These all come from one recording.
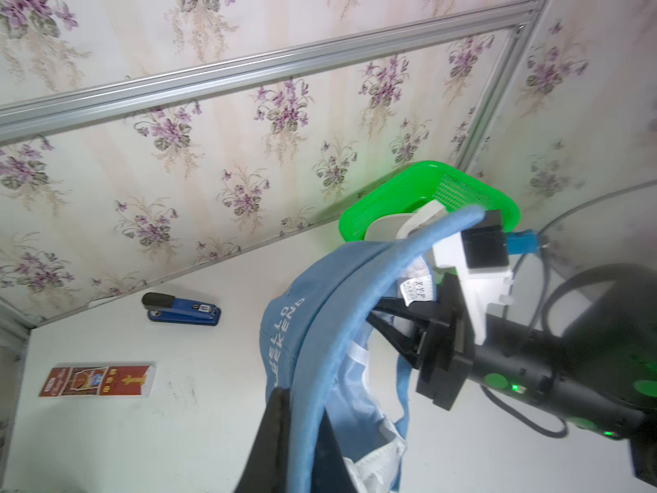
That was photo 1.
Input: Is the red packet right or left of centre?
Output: left
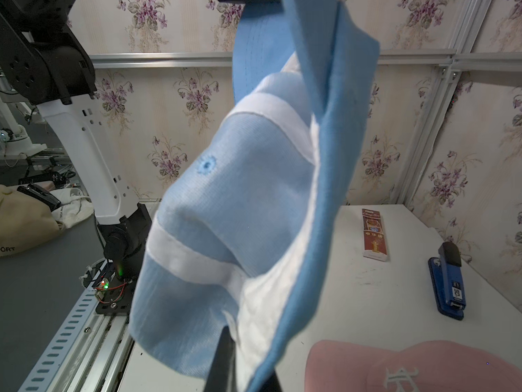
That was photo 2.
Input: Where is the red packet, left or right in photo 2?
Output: right
